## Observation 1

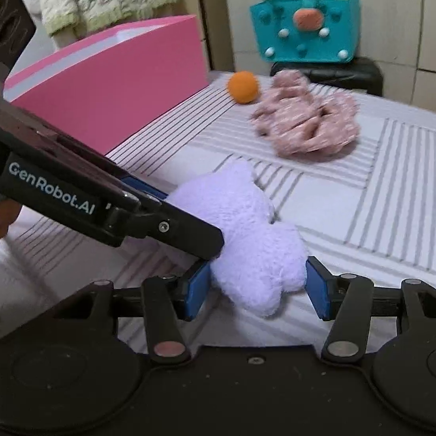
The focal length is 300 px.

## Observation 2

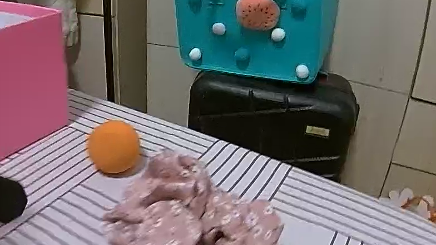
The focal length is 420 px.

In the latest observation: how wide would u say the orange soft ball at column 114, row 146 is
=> About 4.2 cm.
